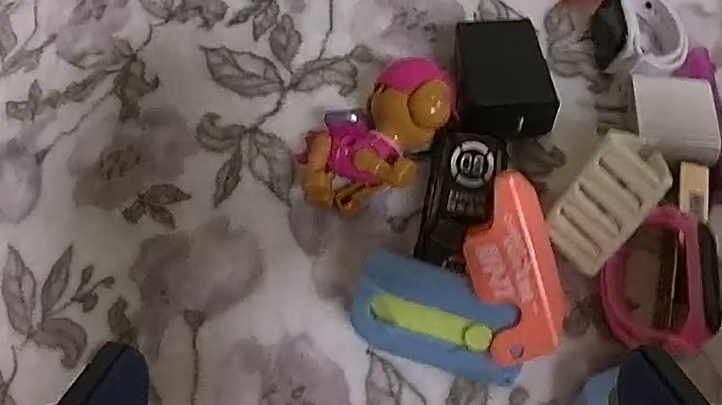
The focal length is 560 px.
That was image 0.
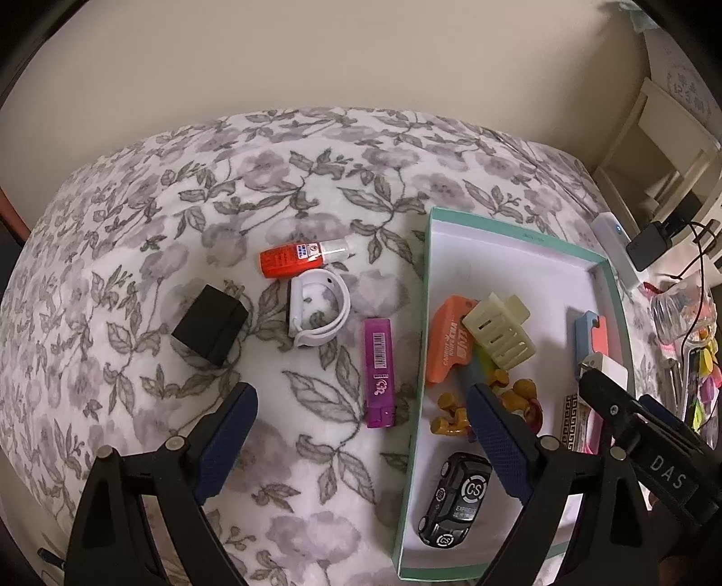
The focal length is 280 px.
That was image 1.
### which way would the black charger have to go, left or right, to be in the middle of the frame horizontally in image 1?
right

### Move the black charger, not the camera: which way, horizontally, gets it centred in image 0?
left

